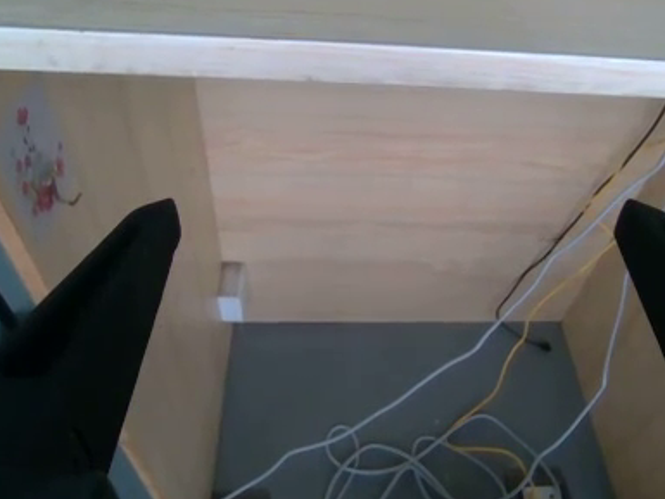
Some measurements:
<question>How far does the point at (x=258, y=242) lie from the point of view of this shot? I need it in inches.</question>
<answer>42.2 inches.</answer>
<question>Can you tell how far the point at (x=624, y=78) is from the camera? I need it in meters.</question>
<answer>0.258 meters.</answer>
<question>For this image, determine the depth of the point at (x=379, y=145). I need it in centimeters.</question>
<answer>91.0 centimeters.</answer>
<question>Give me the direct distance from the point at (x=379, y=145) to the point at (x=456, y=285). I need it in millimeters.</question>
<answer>416 millimeters.</answer>
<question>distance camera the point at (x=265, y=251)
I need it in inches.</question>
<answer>42.9 inches.</answer>
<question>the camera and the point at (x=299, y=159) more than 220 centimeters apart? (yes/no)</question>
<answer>No.</answer>
